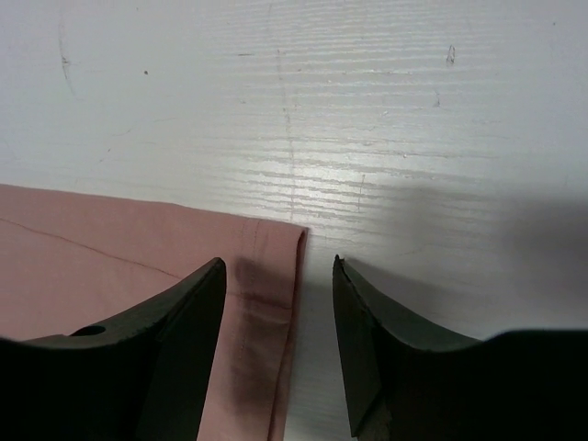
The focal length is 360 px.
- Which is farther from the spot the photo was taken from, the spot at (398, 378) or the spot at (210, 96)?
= spot at (210, 96)
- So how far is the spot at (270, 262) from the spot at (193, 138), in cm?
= 7.0
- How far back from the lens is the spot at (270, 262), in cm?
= 16.4
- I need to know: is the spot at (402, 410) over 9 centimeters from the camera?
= no
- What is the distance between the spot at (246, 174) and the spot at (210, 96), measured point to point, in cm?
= 4.2
